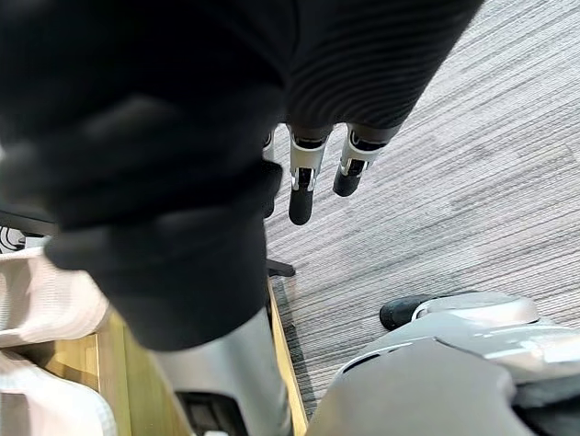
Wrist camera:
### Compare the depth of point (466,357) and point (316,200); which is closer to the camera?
Point (466,357)

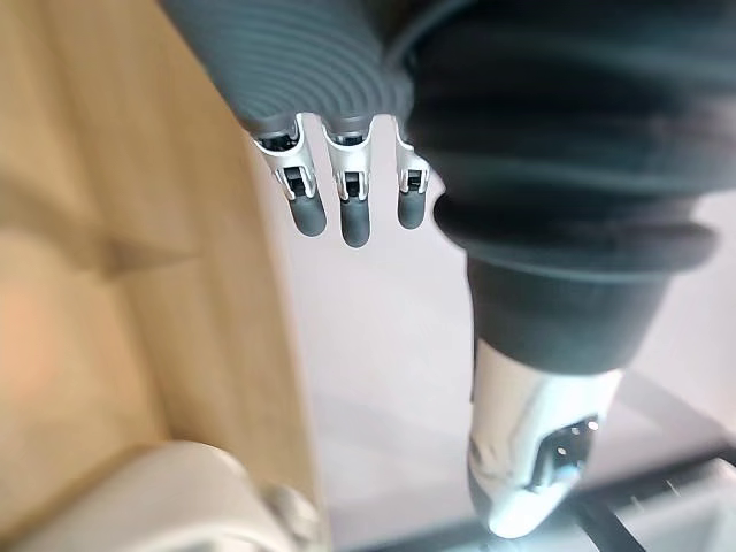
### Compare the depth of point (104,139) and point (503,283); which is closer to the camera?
Point (503,283)

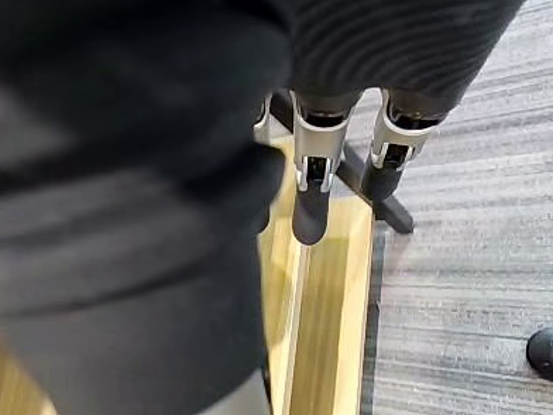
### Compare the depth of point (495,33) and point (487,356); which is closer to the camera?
Point (495,33)

